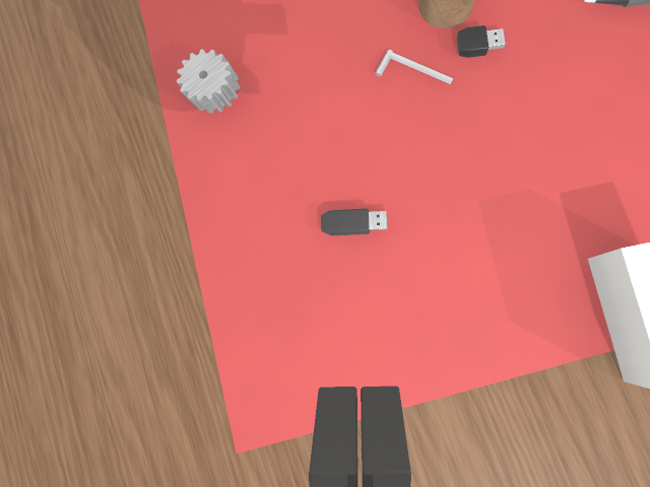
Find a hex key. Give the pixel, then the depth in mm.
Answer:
(410,64), 320 mm

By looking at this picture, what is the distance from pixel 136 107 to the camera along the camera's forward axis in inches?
13.91

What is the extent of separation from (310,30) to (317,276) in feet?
0.598

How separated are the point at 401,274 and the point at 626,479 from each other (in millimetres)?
181

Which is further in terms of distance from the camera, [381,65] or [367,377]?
[381,65]

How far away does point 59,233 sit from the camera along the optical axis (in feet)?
1.135

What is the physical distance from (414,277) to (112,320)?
21.1cm

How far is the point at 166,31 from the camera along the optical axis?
358 millimetres

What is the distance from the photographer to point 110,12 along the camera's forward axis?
1.216 feet

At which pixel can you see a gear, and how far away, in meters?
(208,81), 0.323 meters

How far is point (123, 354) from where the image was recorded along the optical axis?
1.061 ft

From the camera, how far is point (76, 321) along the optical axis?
33.3 cm

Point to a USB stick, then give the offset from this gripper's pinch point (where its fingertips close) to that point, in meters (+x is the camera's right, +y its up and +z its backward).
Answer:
(352,221), offset (0.010, 0.056, -0.178)

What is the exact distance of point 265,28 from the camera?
0.346 meters

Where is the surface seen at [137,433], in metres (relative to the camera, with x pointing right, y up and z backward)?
(-0.123, -0.126, -0.313)

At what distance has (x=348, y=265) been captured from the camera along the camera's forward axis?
0.307 meters

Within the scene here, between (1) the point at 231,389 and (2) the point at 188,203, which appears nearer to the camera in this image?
(1) the point at 231,389

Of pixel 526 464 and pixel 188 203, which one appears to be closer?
pixel 526 464

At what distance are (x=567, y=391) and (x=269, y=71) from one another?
297mm

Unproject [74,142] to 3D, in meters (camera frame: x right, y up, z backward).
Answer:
(-0.186, 0.076, -0.356)
